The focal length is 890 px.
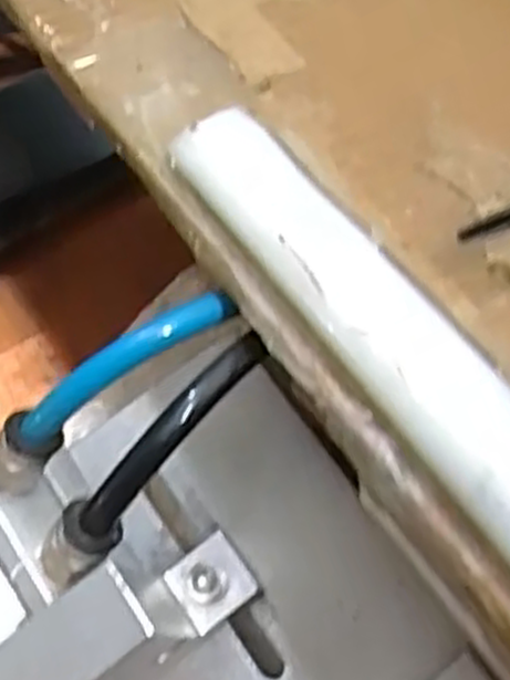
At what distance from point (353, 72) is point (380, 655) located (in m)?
0.168

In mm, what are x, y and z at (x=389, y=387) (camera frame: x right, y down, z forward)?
(30, 10, 194)

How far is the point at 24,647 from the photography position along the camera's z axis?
20.6cm

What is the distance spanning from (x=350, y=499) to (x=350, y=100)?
122 millimetres

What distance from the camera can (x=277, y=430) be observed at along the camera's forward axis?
0.291 meters

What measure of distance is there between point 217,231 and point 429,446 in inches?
3.06

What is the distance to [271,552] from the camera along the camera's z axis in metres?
0.274

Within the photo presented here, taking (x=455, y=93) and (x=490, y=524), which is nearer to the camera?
(x=490, y=524)

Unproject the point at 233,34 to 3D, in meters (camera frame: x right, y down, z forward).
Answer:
(-0.007, -0.094, 0.266)

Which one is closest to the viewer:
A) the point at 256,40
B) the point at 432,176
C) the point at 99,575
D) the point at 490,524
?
the point at 490,524

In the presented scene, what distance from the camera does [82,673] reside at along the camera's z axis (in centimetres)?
20.2

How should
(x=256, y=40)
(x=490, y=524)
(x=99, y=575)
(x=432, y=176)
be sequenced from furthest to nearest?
1. (x=256, y=40)
2. (x=432, y=176)
3. (x=99, y=575)
4. (x=490, y=524)

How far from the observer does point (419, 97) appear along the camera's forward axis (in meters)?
0.256

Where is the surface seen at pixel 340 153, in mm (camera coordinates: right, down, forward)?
(24, -53, 246)

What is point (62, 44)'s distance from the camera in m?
0.261

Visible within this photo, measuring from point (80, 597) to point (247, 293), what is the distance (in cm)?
7.9

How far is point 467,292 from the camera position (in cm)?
22.6

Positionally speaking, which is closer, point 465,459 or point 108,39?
point 465,459

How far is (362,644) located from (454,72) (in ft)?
0.562

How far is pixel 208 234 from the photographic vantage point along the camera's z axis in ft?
0.743

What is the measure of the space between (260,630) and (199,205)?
0.123m

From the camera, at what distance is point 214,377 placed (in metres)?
0.217

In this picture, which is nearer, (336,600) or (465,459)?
(465,459)
